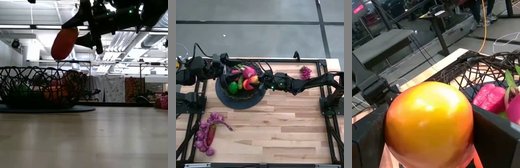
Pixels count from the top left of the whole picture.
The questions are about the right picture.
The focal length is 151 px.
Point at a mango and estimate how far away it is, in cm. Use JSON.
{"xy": [428, 122], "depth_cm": 7.7}
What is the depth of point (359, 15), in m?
0.811
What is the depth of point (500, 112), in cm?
28.6
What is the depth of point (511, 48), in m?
1.996
